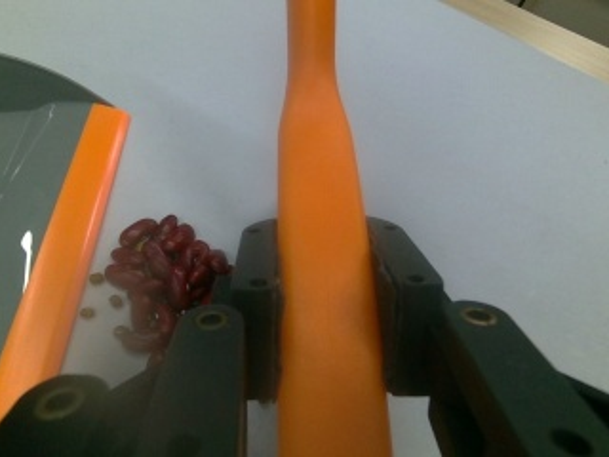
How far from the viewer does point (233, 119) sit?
208mm

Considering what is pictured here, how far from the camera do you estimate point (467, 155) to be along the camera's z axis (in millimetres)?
227

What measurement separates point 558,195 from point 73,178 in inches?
9.29

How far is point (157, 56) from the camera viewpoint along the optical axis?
0.22 metres

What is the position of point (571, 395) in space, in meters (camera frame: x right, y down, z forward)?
(0.033, 0.021, 0.053)

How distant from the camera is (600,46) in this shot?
1.184 ft

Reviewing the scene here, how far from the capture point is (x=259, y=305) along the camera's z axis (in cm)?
7.7

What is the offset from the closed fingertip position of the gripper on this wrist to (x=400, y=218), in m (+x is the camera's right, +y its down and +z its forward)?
(0.042, -0.011, 0.081)

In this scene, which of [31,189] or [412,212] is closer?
[31,189]

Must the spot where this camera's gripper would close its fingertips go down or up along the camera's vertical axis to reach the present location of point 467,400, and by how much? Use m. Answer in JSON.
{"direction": "down", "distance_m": 0.018}

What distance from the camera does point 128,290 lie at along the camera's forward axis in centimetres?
14.7

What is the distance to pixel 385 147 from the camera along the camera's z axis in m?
0.22

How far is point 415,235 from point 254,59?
0.14 m

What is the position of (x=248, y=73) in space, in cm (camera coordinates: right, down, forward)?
(-3.2, -8.7, 23.0)

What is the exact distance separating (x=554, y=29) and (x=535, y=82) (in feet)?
0.43

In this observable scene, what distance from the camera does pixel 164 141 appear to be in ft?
0.63

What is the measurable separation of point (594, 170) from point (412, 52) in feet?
0.42

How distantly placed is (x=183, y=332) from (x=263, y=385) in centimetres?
2.1

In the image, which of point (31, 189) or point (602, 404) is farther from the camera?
point (31, 189)

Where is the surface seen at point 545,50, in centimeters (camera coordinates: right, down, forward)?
(19.0, -14.1, 33.7)

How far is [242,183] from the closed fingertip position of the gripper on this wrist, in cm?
8.5

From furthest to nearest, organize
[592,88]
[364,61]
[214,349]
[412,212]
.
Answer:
[592,88], [364,61], [412,212], [214,349]

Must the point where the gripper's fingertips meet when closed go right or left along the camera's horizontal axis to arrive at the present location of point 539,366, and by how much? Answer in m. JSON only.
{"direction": "right", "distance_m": 0.030}

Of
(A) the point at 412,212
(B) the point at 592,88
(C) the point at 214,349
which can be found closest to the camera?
(C) the point at 214,349

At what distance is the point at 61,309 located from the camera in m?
0.14

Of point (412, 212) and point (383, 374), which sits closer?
point (383, 374)

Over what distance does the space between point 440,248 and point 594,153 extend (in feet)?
0.44
